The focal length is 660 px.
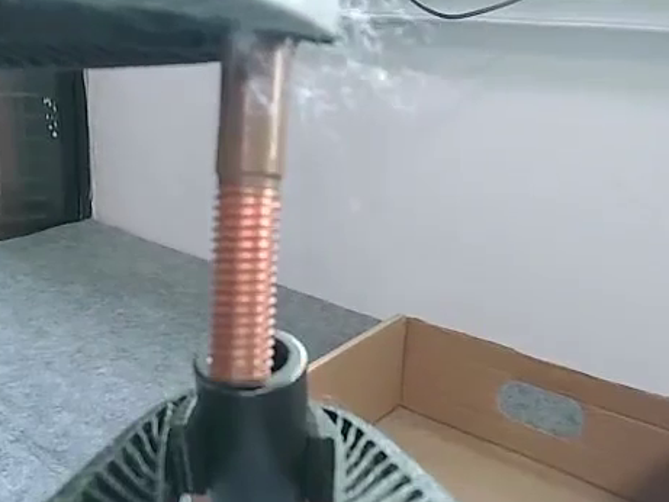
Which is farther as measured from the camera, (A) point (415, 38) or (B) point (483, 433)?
(A) point (415, 38)

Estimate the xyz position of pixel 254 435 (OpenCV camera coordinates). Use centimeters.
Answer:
(-1.3, 3.0, 10.6)

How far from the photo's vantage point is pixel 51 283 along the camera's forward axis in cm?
59.5

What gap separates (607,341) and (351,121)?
0.823 ft

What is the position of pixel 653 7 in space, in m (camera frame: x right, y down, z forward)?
(0.180, -0.137, 0.386)

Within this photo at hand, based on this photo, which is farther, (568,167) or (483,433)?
(568,167)

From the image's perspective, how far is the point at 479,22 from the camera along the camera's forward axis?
0.462 m

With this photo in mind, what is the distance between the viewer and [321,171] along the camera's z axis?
0.562 meters

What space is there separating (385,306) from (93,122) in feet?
1.296

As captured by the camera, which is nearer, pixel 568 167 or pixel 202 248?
pixel 568 167

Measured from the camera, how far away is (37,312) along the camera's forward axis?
0.533 m

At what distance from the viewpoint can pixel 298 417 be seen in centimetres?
10.9

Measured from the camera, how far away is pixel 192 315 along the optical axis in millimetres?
544

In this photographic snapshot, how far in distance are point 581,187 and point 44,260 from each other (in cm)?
50.0

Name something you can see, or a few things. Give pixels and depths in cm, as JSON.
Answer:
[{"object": "short black cylindrical sleeve", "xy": [248, 485], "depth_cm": 10.9}]

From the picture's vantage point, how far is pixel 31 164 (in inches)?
27.67

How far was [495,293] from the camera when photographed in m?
0.493

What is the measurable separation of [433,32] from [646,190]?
181 mm
